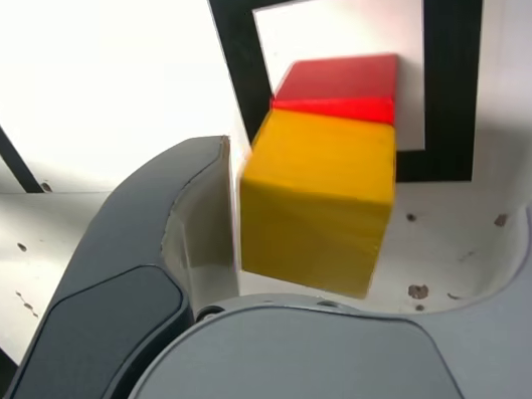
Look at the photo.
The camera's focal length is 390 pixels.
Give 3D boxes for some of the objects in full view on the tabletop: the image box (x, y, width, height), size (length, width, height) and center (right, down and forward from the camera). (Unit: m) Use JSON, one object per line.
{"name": "red cube", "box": [272, 54, 126, 71], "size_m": [0.039, 0.008, 0.040], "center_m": [0.026, -0.044, 0.144]}

